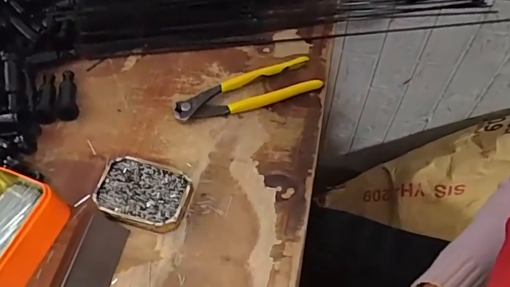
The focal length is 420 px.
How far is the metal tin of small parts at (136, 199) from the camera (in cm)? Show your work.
Opposite edges: (99, 178), (187, 207)
True size parallel to the image plane ≈ 9.1 cm
Apparent size = √((187 - 99)² + (207 - 178)²) = 93 px
Distance from the camera = focal length × true size / apparent size = 420 × 9.1 / 93 = 41.1 cm
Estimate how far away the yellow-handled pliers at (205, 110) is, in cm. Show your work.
Opposite edges: (175, 103), (308, 60)
True size parallel to the image plane ≈ 16.0 cm
Apparent size = √((308 - 175)² + (103 - 60)²) = 140 px
Distance from the camera = focal length × true size / apparent size = 420 × 16.0 / 140 = 48.0 cm
